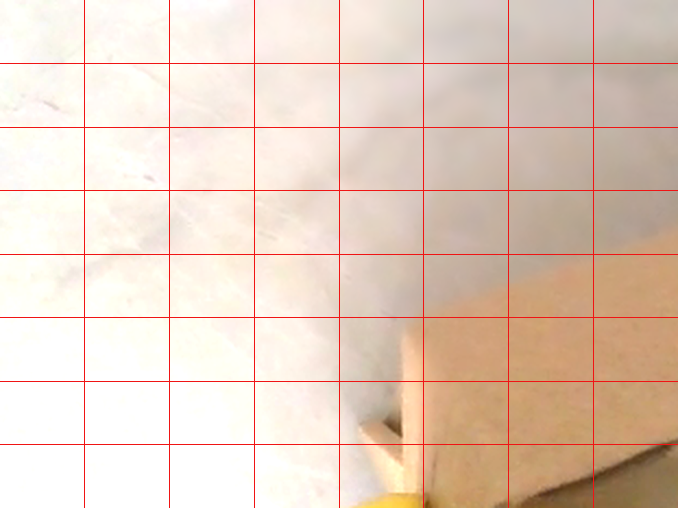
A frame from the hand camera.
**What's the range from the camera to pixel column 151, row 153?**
Around 21.6 centimeters.

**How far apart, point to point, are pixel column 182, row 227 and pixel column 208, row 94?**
It's about 3.4 centimeters.

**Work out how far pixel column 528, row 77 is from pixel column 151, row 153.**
Somewhere around 10.0 centimeters.

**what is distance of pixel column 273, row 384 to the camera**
23.0 centimeters or so.

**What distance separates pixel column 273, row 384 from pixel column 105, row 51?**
Close to 9.4 centimeters.

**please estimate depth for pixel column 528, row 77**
22.5 centimeters or so.

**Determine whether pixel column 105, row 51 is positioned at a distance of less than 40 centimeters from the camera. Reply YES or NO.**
YES

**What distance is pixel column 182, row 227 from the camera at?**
Estimated at 22.0 centimeters.

